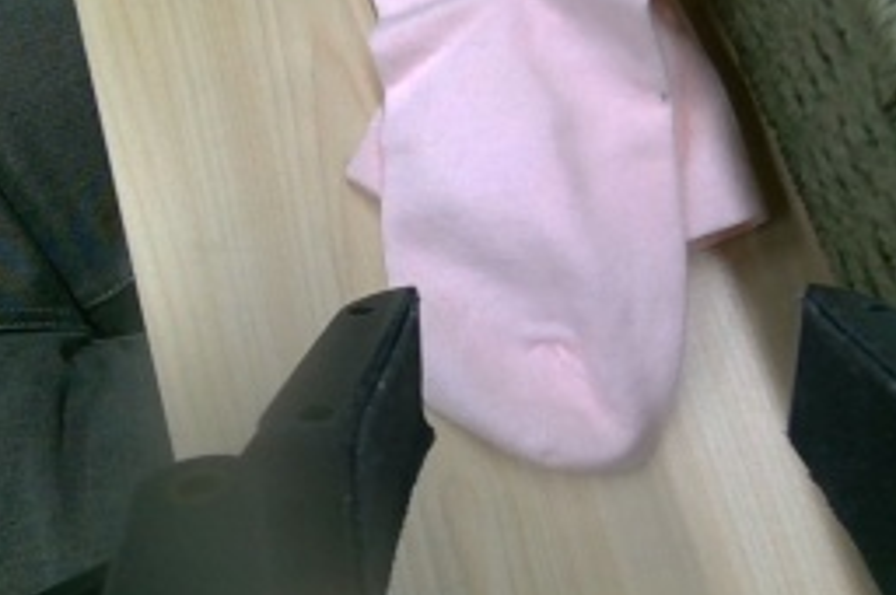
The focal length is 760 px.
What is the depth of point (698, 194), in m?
0.206
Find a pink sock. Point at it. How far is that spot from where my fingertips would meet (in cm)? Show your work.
Where the fingertips would meet: pixel (601, 341), depth ≈ 11.2 cm
Pink sock: pixel (547, 173), depth ≈ 21.3 cm
Ahead = object depth − fingertip depth = 21.3 − 11.2 = 10.1 cm
Right of the fingertips ≈ -0.7 cm
Down from the fingertips ≈ -4.1 cm
Distance = √(ahead² + right² + down²) = √(10.1² + (-0.7)² + (-4.1)²) = 10.9 cm
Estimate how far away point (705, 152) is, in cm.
20.7
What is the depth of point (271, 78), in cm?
22.7
